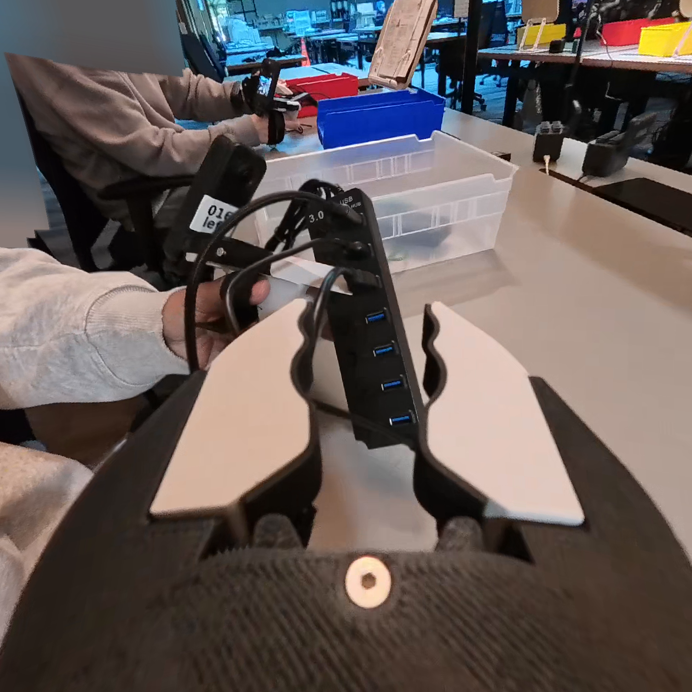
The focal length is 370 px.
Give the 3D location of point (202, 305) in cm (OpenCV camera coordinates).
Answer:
(-10.5, -3.1, 28.2)

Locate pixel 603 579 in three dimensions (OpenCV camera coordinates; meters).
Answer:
(0.038, 0.035, 0.055)

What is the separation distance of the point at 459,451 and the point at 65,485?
336 mm

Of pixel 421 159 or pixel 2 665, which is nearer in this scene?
pixel 2 665

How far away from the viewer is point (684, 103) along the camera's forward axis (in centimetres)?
144.1

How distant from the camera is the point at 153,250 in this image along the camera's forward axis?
1.075 metres

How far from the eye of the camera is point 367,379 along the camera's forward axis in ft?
0.780

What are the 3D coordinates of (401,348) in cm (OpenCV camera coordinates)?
(3.6, 0.1, 23.2)

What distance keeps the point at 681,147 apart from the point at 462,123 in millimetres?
1584

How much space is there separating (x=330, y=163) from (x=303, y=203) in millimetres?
265

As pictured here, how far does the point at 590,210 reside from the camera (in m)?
0.505

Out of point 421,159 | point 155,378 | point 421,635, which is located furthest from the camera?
point 421,159

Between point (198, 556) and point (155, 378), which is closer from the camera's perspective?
point (198, 556)

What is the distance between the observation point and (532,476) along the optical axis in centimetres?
6.9

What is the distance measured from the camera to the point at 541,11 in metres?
2.037

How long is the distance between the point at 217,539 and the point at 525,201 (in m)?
0.628

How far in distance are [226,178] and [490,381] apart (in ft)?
0.923

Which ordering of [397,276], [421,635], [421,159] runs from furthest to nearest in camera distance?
[421,159] > [397,276] > [421,635]

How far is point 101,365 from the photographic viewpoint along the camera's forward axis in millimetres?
326

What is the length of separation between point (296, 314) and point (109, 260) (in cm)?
133.1

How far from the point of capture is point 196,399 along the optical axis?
88mm

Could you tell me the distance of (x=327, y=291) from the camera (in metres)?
0.204

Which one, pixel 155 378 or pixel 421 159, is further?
pixel 421 159
